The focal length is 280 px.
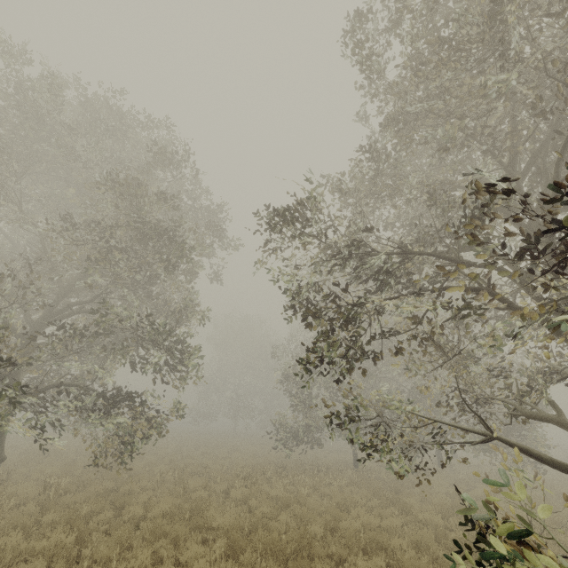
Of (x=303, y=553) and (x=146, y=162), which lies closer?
(x=303, y=553)

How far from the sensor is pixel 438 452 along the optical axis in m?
18.9

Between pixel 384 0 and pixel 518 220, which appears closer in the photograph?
pixel 518 220

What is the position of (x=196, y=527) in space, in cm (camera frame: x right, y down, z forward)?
(-234, 652, 761)

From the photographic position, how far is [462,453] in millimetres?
29406

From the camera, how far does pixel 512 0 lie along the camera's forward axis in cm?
414

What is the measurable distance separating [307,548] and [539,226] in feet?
28.0

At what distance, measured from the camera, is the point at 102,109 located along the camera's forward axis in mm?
11859

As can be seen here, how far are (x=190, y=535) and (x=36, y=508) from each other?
479 centimetres

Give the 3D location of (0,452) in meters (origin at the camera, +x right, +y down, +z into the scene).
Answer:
(-9.24, 5.48, 9.26)

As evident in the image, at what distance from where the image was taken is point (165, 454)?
60.5ft

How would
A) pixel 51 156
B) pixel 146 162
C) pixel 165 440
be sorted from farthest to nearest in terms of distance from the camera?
pixel 165 440 → pixel 51 156 → pixel 146 162

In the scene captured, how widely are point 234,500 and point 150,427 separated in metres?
4.13

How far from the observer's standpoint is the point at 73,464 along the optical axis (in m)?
14.2

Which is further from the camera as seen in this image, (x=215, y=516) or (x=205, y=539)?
(x=215, y=516)

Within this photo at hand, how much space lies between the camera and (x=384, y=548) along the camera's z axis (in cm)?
731

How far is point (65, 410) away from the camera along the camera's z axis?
870 centimetres

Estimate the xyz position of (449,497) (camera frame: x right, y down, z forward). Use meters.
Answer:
(7.27, 9.37, 12.47)

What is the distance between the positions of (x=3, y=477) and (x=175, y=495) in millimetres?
6859

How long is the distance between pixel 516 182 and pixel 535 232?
391cm

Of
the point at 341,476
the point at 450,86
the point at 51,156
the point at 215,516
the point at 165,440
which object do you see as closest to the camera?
the point at 450,86
